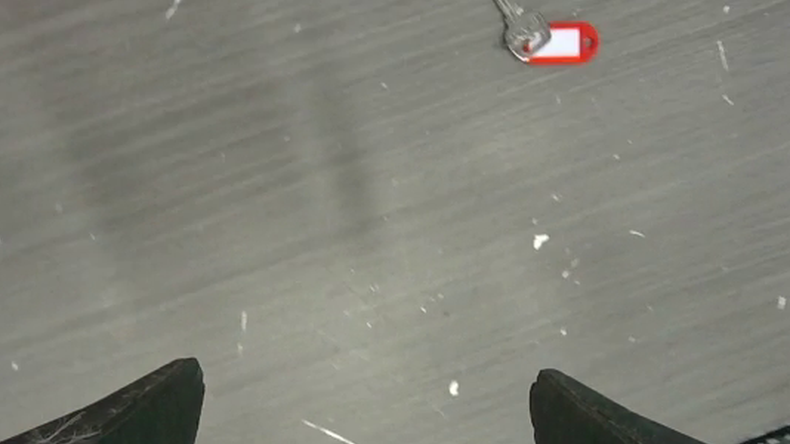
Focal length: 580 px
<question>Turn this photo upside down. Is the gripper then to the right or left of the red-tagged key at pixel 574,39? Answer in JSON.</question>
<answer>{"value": "right"}</answer>
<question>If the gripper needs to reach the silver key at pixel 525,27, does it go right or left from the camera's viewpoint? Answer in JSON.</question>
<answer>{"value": "right"}</answer>
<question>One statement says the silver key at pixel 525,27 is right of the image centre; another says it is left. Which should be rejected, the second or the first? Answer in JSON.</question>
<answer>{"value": "the second"}</answer>
